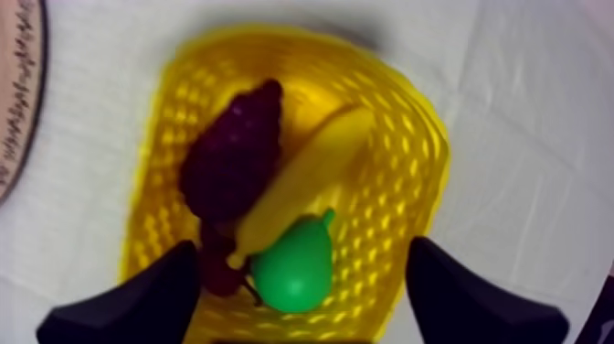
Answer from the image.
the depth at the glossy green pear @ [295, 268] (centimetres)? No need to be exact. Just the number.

25

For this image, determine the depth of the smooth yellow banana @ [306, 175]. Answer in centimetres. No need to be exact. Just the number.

26

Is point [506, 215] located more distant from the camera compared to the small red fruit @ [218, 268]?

yes

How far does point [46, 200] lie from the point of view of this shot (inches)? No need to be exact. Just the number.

10

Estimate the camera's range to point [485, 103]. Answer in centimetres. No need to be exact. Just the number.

32

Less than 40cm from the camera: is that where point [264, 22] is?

yes

